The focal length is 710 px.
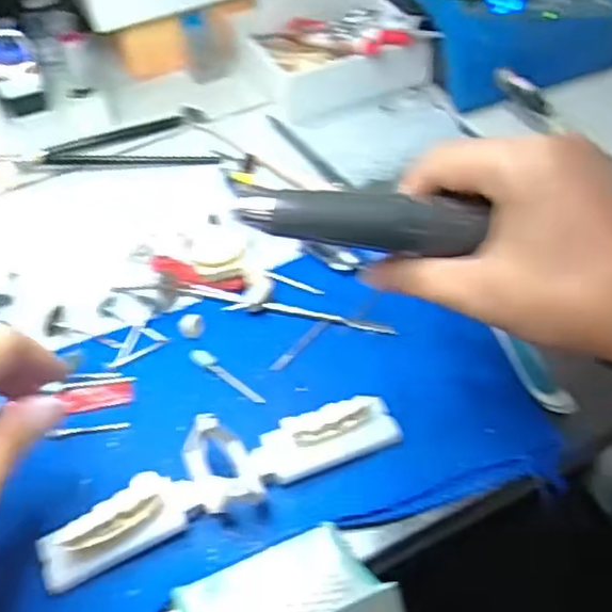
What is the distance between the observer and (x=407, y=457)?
1.145 ft

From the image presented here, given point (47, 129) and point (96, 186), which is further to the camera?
point (47, 129)

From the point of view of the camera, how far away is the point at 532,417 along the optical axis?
354 mm

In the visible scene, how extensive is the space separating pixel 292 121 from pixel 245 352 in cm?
22.9

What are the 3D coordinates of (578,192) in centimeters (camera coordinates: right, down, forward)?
(10.0, -4.2, 26.4)

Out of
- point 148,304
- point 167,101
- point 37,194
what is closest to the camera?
point 148,304

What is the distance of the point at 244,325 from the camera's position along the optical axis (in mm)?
407

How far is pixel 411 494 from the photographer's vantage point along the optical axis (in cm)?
33.5

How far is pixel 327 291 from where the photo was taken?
42.2cm

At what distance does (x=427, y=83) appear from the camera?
570 mm

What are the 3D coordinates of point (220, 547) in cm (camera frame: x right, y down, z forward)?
(-3.9, 11.1, 32.6)

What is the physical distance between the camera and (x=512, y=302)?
0.903 feet

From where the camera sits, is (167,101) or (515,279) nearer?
(515,279)

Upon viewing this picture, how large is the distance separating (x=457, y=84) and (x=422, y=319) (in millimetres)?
223

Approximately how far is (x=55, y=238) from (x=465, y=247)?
305mm

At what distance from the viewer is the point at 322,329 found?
40.4 cm

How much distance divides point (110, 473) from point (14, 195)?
25.8 cm

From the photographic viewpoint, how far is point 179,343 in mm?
403

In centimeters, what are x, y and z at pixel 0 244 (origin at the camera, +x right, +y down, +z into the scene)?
(-20.6, -4.1, 47.8)

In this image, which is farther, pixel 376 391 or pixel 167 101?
pixel 167 101

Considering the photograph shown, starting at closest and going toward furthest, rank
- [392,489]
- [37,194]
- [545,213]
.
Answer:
[545,213] < [392,489] < [37,194]

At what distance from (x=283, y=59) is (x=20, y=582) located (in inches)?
16.22

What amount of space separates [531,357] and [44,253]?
315mm
